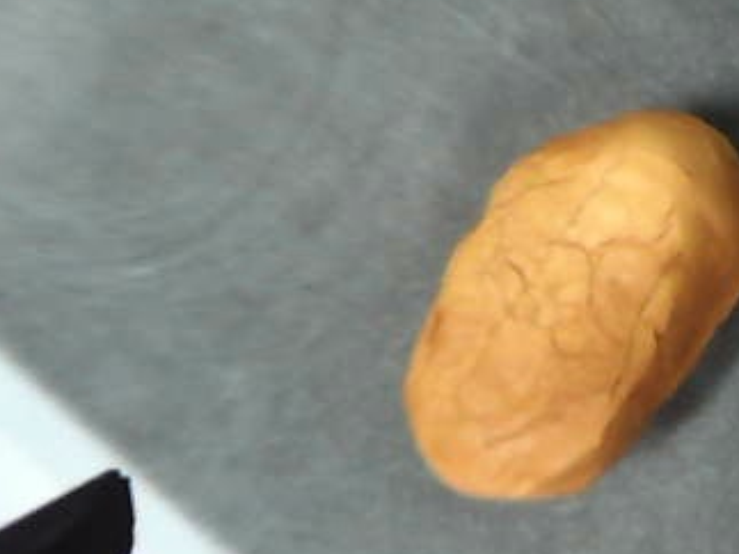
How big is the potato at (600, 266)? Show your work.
True span ≈ 8.7 cm
Edge pixels: (454, 486), (698, 120)
Span in pixels = √((698 − 454)² + (486 − 120)²) = 440 px
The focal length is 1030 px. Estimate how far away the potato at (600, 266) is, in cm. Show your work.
Distance = focal length × true span / span in pixels = 1030 × 8.7 / 440 = 20.4 cm
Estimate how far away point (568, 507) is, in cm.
24.2
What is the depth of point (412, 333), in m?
0.26
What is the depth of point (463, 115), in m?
0.26
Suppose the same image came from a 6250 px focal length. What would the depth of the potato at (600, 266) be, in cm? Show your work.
Distance = focal length × true span / span in pixels = 6250 × 8.7 / 440 = 123.6 cm
